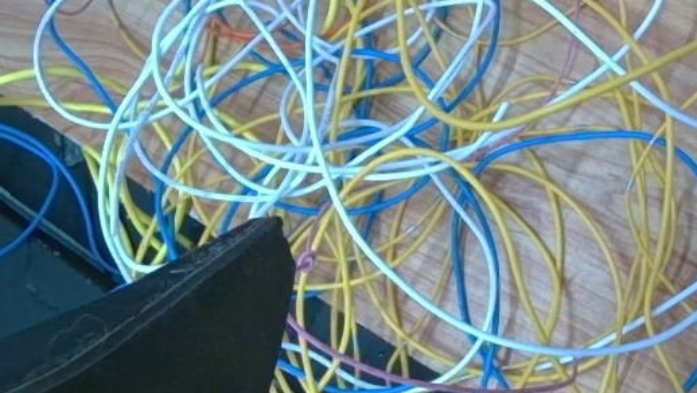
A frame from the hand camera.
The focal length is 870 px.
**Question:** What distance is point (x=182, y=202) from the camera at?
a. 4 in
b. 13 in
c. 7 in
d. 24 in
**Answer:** b

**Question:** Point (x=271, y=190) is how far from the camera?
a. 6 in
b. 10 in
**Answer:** b

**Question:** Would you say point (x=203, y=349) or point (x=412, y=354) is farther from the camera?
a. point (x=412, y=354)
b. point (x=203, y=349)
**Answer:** a

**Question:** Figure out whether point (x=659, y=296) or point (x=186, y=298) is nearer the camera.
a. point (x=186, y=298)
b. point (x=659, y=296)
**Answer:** a

